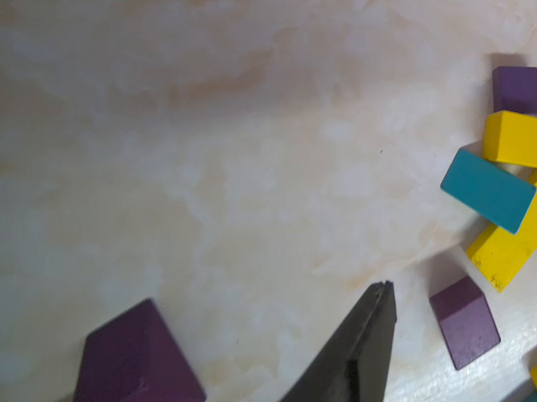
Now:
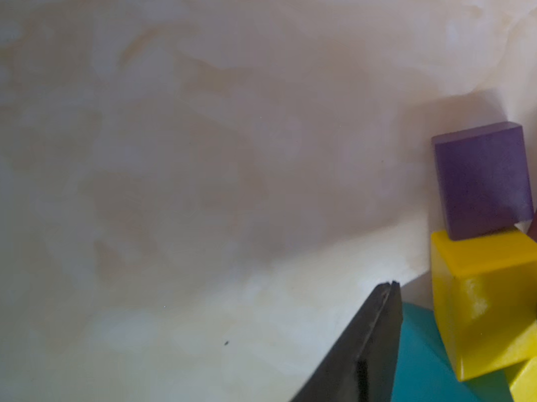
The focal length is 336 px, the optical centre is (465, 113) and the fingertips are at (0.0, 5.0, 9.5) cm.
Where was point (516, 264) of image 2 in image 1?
[529, 120]
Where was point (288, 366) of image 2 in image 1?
[408, 172]
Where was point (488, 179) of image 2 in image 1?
[519, 86]
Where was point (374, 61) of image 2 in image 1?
[471, 29]
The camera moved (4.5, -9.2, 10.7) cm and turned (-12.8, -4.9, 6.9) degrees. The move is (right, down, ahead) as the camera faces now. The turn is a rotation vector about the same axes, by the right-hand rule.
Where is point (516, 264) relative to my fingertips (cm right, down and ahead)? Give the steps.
Same point in image 1: (529, 120)
Lens distortion: small
Without the rotation = (529, 120) rotated by (12.8, 4.9, -6.9) degrees = (557, 33)
Shift in y = 33 - 264 = -231 px
Pixels from centre = 33 - 113 = -80 px
Depth = (focal length × move down - pixels from centre × move ahead) / shift = (336 × (-9.2) - (-80) × 10.7) / (-231) = (-3091.2 - (-856)) / (-231) = -2235.2 / (-231) = 9.7 cm
Right of the camera ≈ 1.5 cm
Down from the camera ≈ 4.1 cm
From the fingertips = (right, down, depth) - fingertips = (1.5, 4.1, 9.7) - (0.0, 5.0, 9.5) = (1.5, -0.9, 0.2) cm
If I closed now, would that point be between the fingertips? maybe
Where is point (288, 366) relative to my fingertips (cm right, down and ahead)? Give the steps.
Same point in image 1: (408, 172)
Lens distortion: small
Without the rotation = (408, 172) rotated by (12.8, 4.9, -6.9) degrees = (441, 101)
Shift in y = 101 - 366 = -265 px
Pixels from centre = 101 - 113 = -12 px
Depth = (focal length × move down - pixels from centre × move ahead) / shift = (336 × (-9.2) - (-12) × 10.7) / (-265) = (-3091.2 - (-128.4)) / (-265) = -2962.8 / (-265) = 11.2 cm
Right of the camera ≈ -5.9 cm
Down from the camera ≈ 7.9 cm
From the fingertips = (right, down, depth) - fingertips = (-5.9, 7.9, 11.2) - (0.0, 5.0, 9.5) = (-5.9, 2.9, 1.7) cm
If I closed now, would that point be between the fingertips? no
